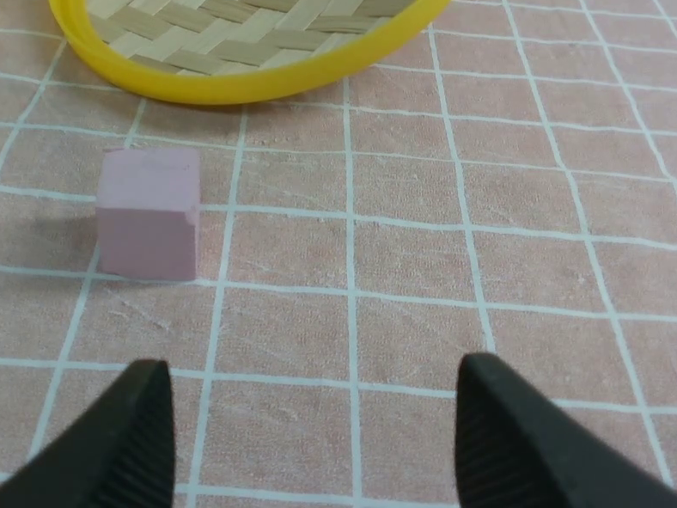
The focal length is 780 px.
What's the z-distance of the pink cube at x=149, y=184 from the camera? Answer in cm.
27.2 centimetres.
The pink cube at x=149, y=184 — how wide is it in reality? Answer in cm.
Approximately 3.5 centimetres.
